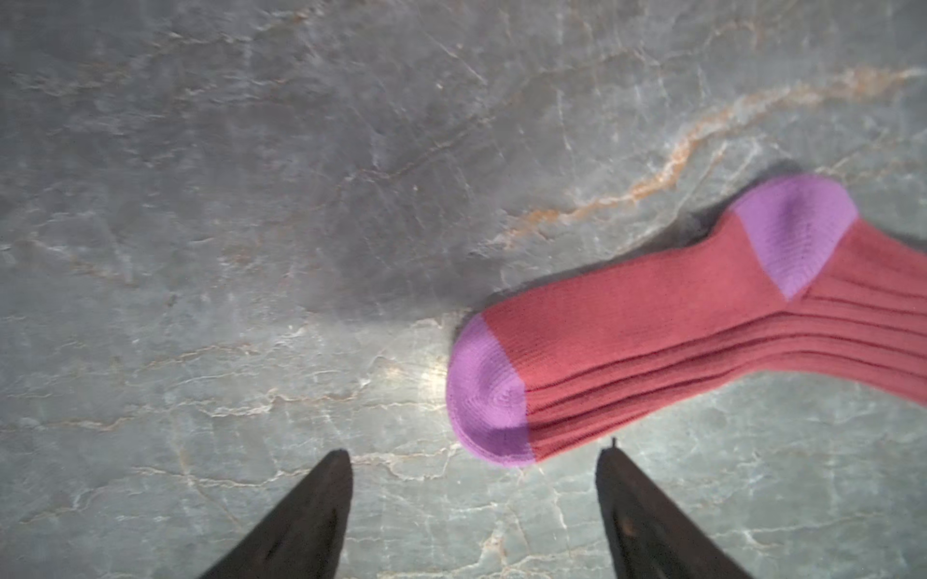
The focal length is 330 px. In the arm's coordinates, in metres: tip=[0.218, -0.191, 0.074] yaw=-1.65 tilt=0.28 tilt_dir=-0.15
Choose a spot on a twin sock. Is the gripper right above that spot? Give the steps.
Twin sock: pixel (799, 290)
Going straight down, the gripper lands at: (464, 378)
Gap right in the picture ≈ 0.144 m
Gap up in the picture ≈ 0.039 m
Picture right, in the arm's axes = (cos(yaw), sin(yaw)) = (cos(-1.65), sin(-1.65)) = (-0.079, -0.997)
Picture up, in the arm's axes = (-sin(yaw), cos(yaw)) = (0.997, -0.079)
Move = gap right × picture right + gap up × picture up = 0.144 × (-0.079, -0.997) + 0.039 × (0.997, -0.079) = (0.028, -0.147) m
Target = tip + move = (0.218, -0.191) + (0.028, -0.147) = (0.246, -0.338) m
Distance to move = √(0.028² + (-0.147)²) = 0.150 m
Lined up (within 0.02 m)? 0.150 ≥ 0.02, so no
